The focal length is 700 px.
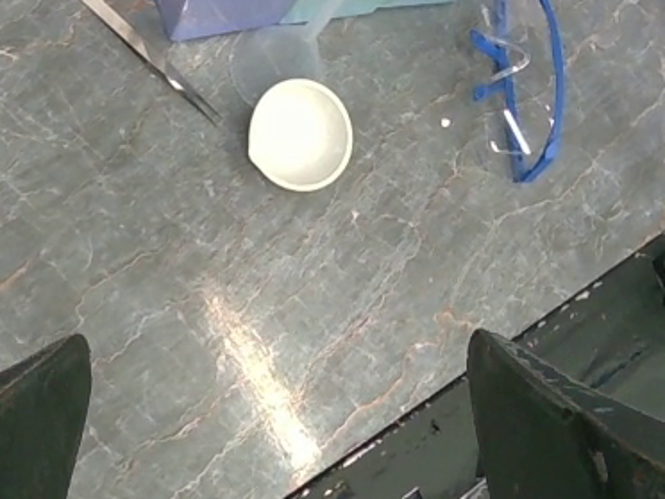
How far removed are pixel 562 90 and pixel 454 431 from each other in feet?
0.781

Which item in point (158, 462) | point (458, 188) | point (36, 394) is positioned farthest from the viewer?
point (458, 188)

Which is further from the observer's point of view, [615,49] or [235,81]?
[615,49]

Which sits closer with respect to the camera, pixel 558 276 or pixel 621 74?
pixel 558 276

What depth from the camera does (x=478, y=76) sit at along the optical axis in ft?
1.655

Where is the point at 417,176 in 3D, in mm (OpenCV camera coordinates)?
(55, -48, 470)

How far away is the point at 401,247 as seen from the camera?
456 mm

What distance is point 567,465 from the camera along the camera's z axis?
97mm

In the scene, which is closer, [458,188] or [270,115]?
[270,115]

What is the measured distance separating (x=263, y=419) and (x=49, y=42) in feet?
0.809

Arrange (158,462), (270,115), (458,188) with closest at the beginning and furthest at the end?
1. (158,462)
2. (270,115)
3. (458,188)

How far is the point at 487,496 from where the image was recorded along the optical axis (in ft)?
1.472

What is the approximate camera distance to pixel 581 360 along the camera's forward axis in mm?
499

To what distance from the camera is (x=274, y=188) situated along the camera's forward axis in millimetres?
426

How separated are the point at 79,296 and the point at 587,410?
0.322 metres

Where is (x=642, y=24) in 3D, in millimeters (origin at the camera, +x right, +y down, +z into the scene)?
(249, -182, 581)

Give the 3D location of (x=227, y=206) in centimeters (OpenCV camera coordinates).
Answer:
(-6.2, -2.5, 41.2)

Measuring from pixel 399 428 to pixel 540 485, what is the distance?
336mm

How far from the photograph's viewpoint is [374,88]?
18.38 inches

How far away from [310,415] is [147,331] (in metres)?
0.108

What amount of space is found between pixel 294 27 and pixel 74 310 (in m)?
0.224

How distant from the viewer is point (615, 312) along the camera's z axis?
519mm

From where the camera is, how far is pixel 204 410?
1.272 feet
